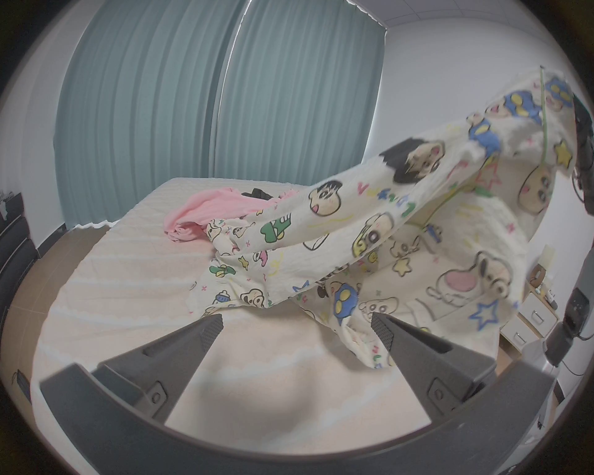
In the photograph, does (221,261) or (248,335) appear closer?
(248,335)

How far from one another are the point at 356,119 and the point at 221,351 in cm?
222.4

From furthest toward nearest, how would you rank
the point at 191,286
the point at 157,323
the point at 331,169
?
1. the point at 331,169
2. the point at 191,286
3. the point at 157,323

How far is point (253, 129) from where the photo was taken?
3.913ft

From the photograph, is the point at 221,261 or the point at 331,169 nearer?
the point at 221,261

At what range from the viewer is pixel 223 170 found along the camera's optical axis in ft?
4.08

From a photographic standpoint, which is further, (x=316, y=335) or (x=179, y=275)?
(x=179, y=275)

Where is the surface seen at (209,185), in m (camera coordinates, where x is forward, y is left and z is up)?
(0.815, 0.486, 0.295)

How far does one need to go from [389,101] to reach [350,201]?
2.23m

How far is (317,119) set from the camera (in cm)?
137.7

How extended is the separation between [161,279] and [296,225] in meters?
0.24

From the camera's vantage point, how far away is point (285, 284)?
16.6cm

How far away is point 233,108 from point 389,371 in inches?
63.64

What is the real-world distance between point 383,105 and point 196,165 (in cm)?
213.9

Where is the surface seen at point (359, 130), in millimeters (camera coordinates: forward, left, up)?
(1655, -770, 1310)

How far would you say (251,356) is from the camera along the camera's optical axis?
0.493 ft

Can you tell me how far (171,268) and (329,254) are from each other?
273 millimetres

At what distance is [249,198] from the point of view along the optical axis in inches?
15.31

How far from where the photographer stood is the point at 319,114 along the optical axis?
1.35 m

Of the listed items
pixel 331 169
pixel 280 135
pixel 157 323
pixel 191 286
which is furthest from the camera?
pixel 331 169

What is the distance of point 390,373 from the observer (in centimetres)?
14.1

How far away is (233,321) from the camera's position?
18.6 cm

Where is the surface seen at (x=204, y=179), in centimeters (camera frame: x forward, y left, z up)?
(94.6, 60.7, 38.5)
